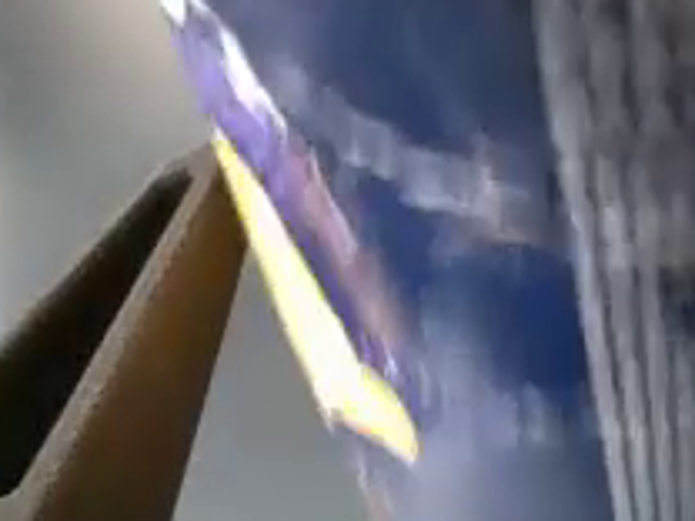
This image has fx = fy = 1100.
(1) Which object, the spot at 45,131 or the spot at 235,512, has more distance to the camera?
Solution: the spot at 45,131
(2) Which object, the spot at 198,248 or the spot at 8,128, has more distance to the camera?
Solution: the spot at 8,128
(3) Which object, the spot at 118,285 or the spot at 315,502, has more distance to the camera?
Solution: the spot at 315,502
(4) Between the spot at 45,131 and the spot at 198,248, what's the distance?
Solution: about 16.2 cm
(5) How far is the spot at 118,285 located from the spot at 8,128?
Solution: about 17.2 cm
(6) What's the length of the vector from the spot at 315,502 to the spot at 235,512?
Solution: about 1.4 cm
